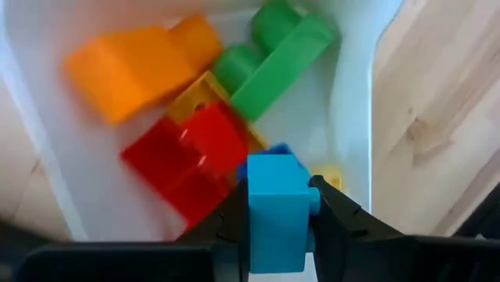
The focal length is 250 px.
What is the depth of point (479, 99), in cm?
18.0
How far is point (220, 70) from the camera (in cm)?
13.9
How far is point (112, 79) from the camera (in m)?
0.099
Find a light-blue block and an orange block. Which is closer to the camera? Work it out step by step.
Light-blue block: pixel (283, 200), depth ≈ 7.6 cm
Orange block: pixel (134, 66), depth ≈ 10.1 cm
Depths: 7.6 < 10.1
Closer: light-blue block
